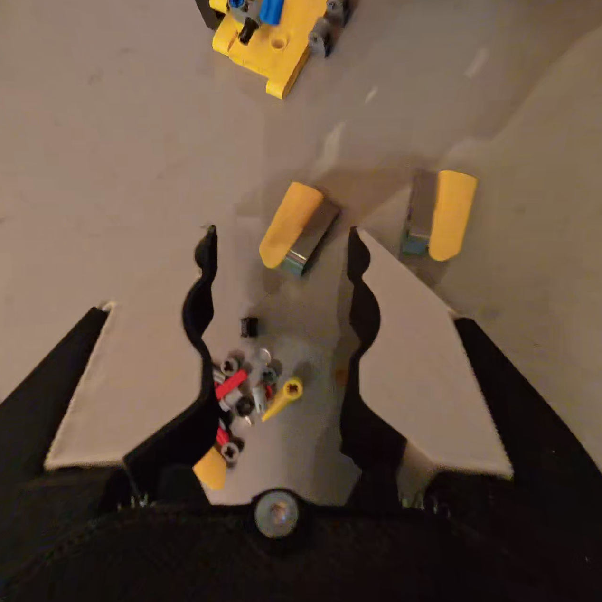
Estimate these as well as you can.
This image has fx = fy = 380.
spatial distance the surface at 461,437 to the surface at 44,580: 2.5 inches
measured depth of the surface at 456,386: 3.1 inches
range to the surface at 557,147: 6.0 inches
